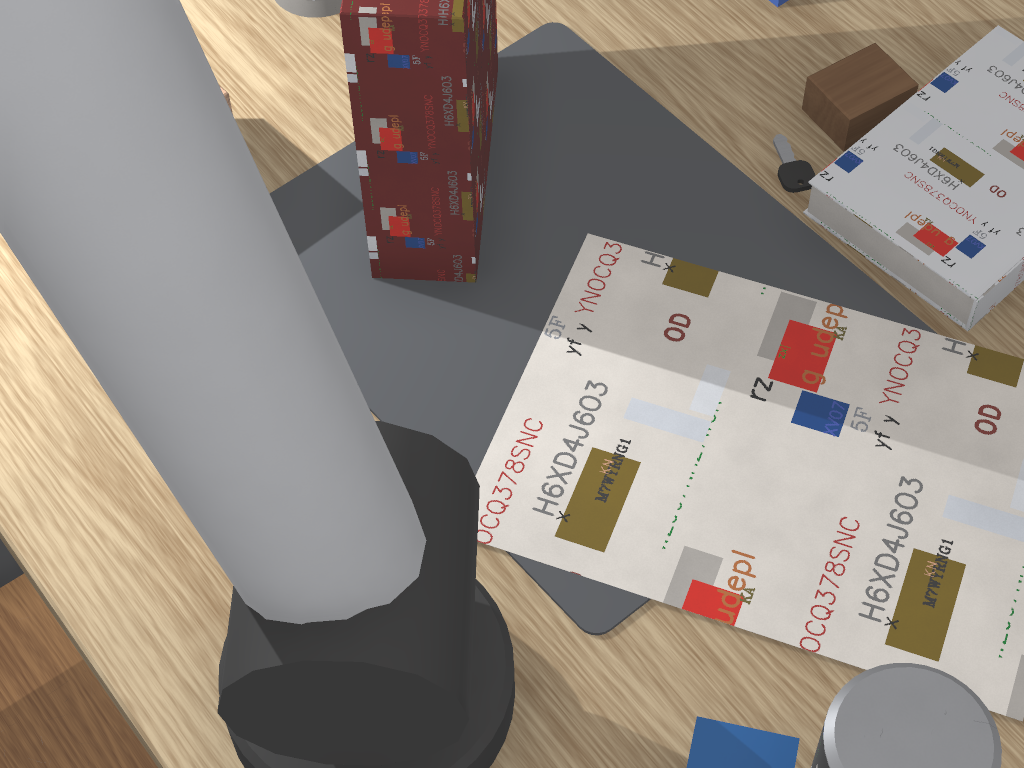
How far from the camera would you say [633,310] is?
104.5 centimetres

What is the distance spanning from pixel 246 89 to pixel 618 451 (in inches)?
13.51

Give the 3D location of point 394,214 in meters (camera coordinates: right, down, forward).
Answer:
(-0.063, -0.091, 1.012)

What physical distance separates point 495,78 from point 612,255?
144mm

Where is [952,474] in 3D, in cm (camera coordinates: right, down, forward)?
(23.0, 4.7, 98.2)

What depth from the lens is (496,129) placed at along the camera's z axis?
1123 mm

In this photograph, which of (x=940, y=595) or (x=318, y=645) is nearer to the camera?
(x=318, y=645)

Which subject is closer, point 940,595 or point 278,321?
point 278,321

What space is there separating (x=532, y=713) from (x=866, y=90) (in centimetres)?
42.8

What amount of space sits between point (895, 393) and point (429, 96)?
298 millimetres

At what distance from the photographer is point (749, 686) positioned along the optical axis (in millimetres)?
919

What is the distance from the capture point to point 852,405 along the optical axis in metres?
1.01

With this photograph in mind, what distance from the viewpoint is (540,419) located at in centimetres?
100.5

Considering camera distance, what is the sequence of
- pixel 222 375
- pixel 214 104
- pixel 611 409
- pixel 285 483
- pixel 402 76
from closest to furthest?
pixel 214 104, pixel 222 375, pixel 285 483, pixel 402 76, pixel 611 409

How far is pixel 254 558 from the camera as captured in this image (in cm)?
72.5

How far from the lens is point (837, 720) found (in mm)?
789

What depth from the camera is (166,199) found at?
56.4 centimetres
